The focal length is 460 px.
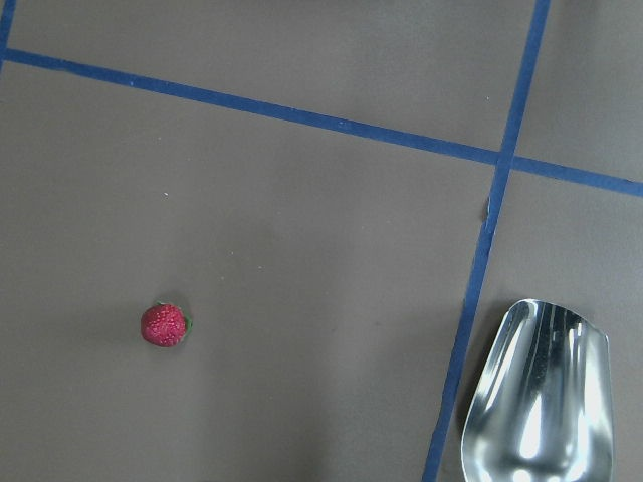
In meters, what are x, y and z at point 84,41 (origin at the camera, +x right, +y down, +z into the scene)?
(-0.184, -0.153, 0.358)

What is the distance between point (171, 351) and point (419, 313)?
189mm

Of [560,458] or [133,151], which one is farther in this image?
[133,151]

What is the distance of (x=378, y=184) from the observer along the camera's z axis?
34.3cm

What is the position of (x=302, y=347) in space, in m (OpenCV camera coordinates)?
(-0.015, 0.081, 0.347)

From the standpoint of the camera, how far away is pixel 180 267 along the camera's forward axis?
1.159 feet

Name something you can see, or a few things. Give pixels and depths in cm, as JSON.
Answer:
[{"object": "strawberry", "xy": [163, 325], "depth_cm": 32.8}]

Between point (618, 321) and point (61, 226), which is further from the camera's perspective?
point (61, 226)

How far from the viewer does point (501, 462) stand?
32.0 cm

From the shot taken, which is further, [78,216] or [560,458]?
[78,216]

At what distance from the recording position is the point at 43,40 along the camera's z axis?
0.360 m

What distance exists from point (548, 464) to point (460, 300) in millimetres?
123

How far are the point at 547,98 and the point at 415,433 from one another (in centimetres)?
26.1

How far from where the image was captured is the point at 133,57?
0.355 meters

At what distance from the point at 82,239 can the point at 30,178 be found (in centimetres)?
6.4

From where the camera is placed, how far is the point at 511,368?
0.324 m

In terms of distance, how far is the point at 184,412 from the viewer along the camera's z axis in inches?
13.90

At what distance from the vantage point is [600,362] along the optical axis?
0.320 m
